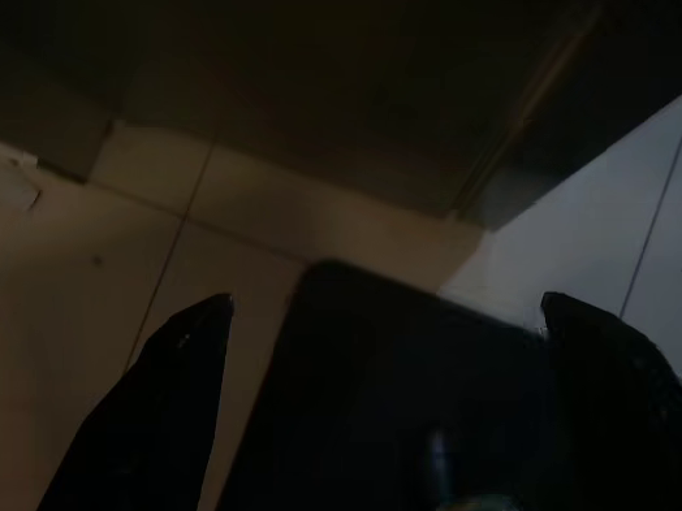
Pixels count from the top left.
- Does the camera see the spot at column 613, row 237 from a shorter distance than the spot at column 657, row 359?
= no
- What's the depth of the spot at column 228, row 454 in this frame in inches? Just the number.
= 27.8
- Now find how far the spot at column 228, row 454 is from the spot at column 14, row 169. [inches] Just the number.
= 21.0
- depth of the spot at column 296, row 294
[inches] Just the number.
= 28.3
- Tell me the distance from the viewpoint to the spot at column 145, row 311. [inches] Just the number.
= 29.7
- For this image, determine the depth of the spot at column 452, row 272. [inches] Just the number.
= 27.4
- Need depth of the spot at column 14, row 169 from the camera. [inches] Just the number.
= 31.5
